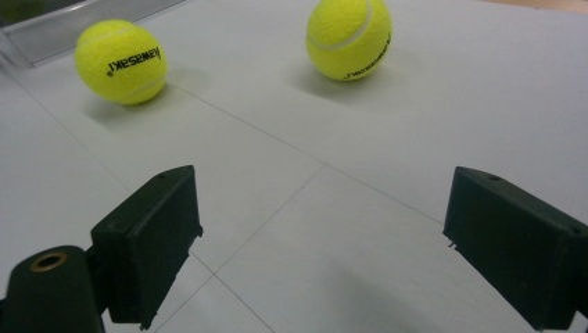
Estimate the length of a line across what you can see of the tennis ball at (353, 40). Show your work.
True span ≈ 6.1 cm
Opposite edges: (307, 40), (390, 40)
Span in the image = 390 - 307 = 83 px
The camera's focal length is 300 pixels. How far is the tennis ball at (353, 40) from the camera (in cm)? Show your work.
Depth = focal length × true span / span in the image = 300 × 6.1 / 83 = 22.0 cm
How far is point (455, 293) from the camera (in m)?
0.133
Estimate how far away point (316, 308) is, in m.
0.135
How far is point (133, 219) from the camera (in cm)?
6.4
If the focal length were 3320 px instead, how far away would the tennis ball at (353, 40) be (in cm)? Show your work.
Depth = focal length × true span / span in the image = 3320 × 6.1 / 83 = 244.0 cm
